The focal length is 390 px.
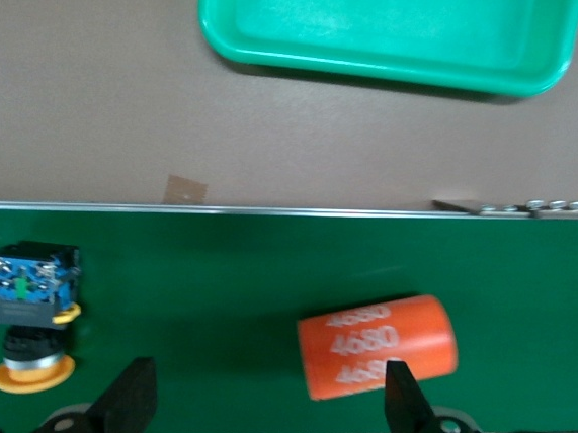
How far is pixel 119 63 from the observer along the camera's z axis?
0.922ft

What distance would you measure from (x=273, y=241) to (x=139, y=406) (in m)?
0.12

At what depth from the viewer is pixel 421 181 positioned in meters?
0.30

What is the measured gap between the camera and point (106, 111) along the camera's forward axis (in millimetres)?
286

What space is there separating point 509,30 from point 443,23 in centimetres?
5.0

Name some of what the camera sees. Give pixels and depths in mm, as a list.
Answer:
- cylinder (376,359): 208 mm

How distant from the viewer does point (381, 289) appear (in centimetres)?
23.9

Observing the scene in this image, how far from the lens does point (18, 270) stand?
0.21 meters

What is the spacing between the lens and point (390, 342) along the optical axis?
21.1cm

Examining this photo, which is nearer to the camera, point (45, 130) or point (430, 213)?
point (430, 213)

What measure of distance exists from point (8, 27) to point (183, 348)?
0.25m

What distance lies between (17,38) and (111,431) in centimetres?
28.2

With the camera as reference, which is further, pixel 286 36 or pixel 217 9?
pixel 286 36

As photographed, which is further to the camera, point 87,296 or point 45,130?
point 45,130

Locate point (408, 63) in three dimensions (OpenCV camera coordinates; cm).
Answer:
(8.3, -10.7, 27.2)

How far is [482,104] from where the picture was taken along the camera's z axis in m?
0.29

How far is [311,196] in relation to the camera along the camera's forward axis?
29.9cm

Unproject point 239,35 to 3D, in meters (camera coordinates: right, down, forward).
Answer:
(-0.034, -0.124, 0.272)
